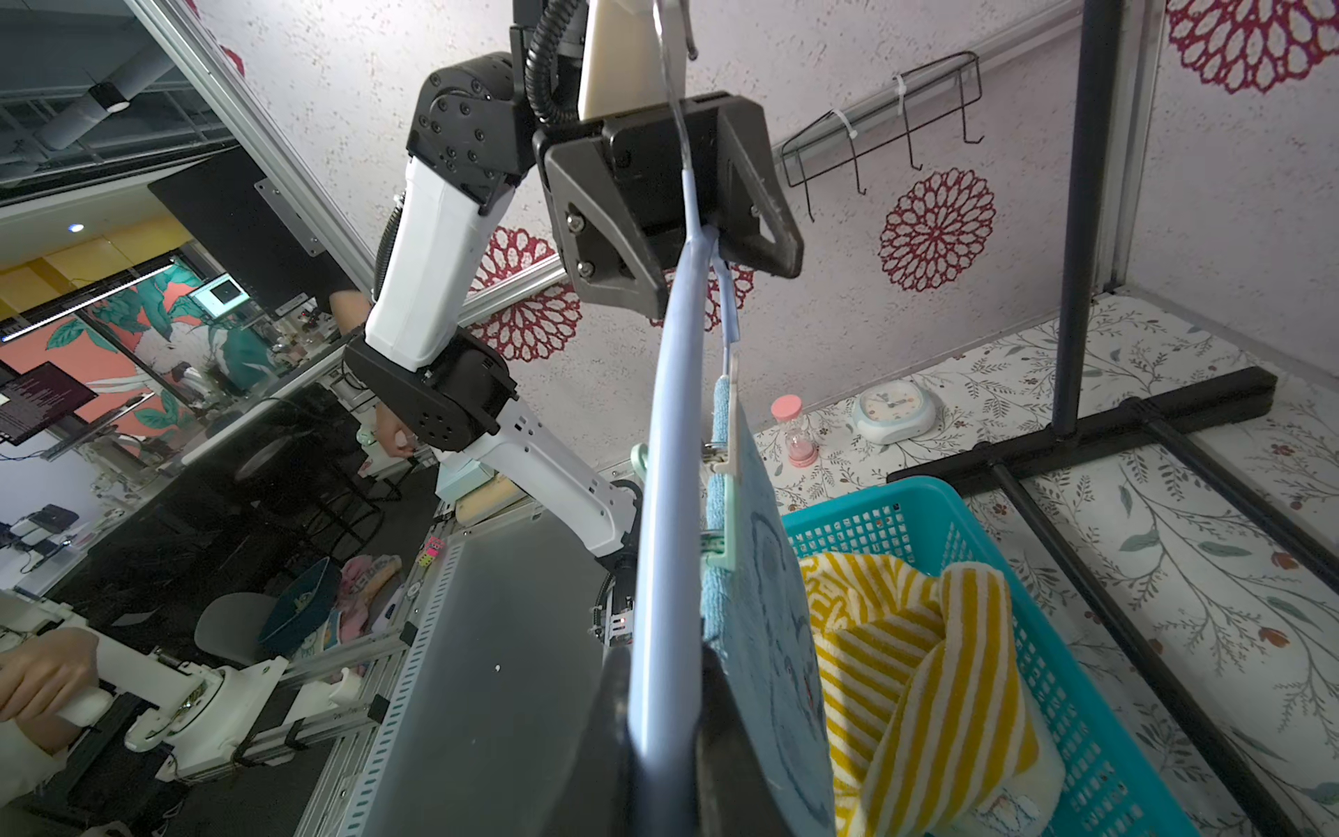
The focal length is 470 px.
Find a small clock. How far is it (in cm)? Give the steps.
Location: (895, 408)
Edges: (884, 383), (900, 440)
Size in the image = sqrt((900 - 884)^2 + (440 - 383)^2) = 59 px
Actual size ≈ 9.0 cm
Depth = focal length * actual size / size in the image = 470 * 9.0 / 59 = 71.7 cm
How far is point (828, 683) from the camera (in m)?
0.426
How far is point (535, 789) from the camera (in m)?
0.536
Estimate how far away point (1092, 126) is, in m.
0.363
